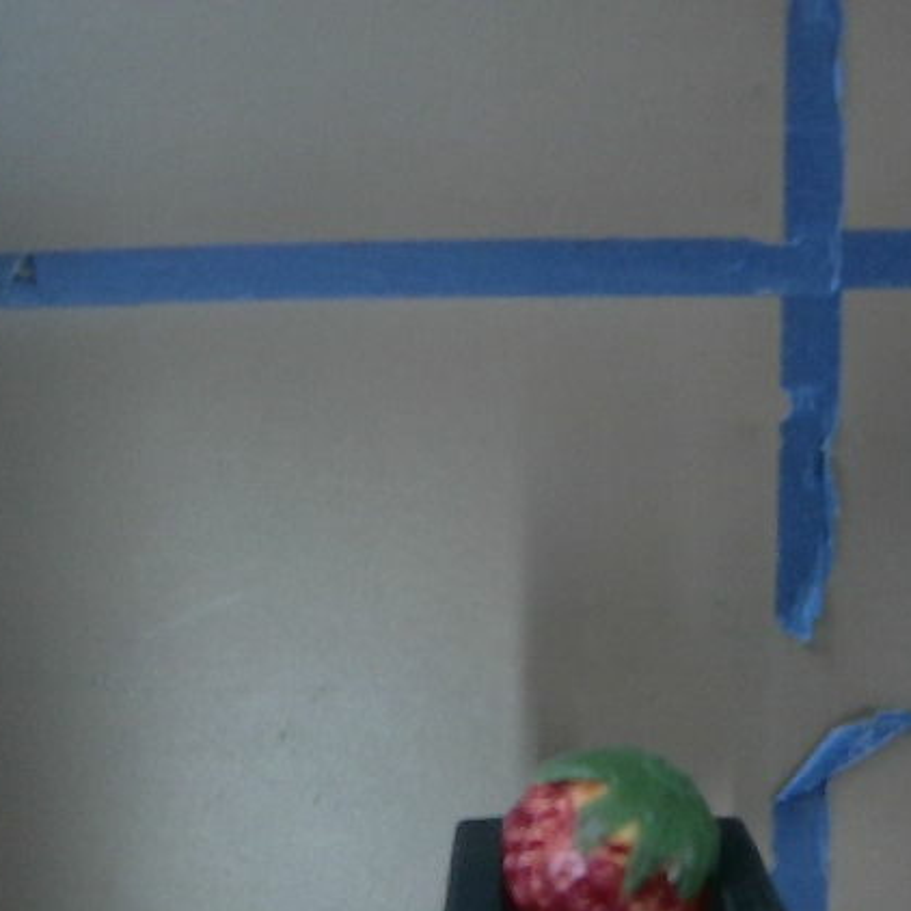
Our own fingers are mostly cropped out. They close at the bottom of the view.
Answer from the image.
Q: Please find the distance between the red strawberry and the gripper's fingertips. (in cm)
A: 3.1 centimeters.
